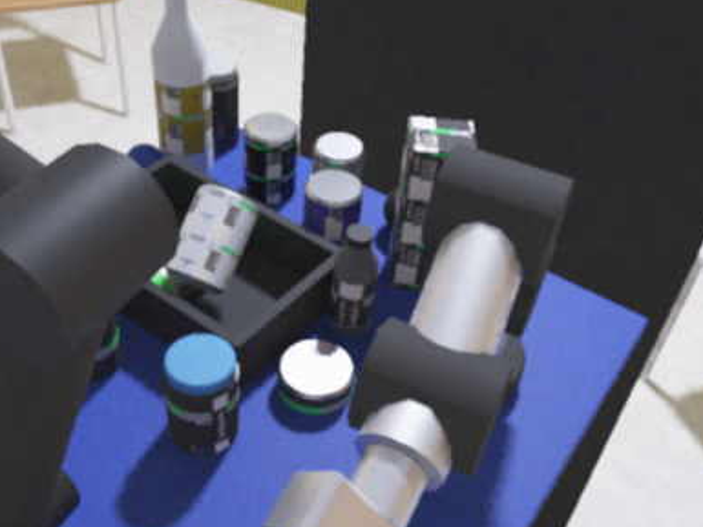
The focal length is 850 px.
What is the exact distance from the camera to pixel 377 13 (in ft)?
4.527

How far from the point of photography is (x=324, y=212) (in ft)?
3.414

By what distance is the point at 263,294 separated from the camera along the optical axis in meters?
1.057

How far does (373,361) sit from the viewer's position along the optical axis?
0.702 metres

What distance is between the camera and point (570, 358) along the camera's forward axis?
40.30 inches

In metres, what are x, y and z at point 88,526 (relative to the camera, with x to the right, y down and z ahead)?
(-0.252, 0.252, 0.810)

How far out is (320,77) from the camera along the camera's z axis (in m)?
1.522

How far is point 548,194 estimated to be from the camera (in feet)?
2.470

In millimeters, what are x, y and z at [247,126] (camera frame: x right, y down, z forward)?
(-139, -183, 1137)

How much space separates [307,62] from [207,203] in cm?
64.2

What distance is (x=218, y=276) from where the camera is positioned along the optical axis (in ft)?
3.117
